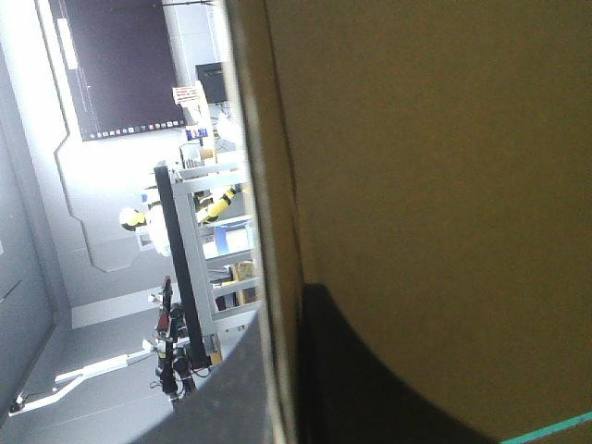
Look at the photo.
I'd like the distance from the camera to the surface at [46, 282]. No need to be exact. Tell me briefly.
Estimated at 5.0 meters.

i need the depth for the surface at [81, 265]
No need to be exact. Tell me briefly.
Estimated at 5.2 meters.

Estimate the distance from the camera to the surface at [115, 173]. No need to be exact. Tell me briefly.
5.1 meters.

